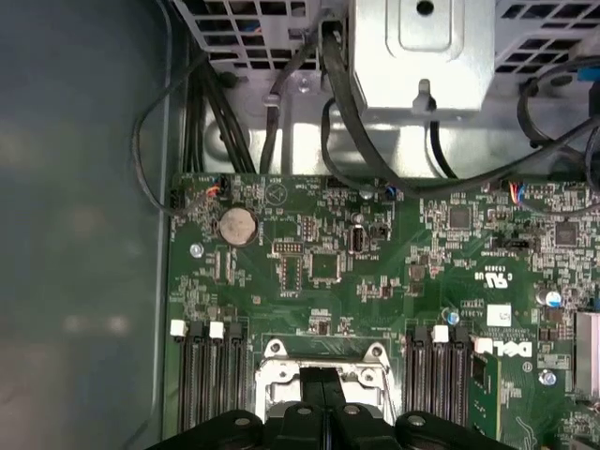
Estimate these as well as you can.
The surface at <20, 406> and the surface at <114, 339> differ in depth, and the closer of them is the surface at <20, 406>.
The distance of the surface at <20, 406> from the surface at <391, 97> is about 15.2 centimetres.
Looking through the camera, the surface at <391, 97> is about 12.7 centimetres away.
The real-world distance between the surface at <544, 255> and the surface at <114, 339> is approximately 22.2 centimetres.
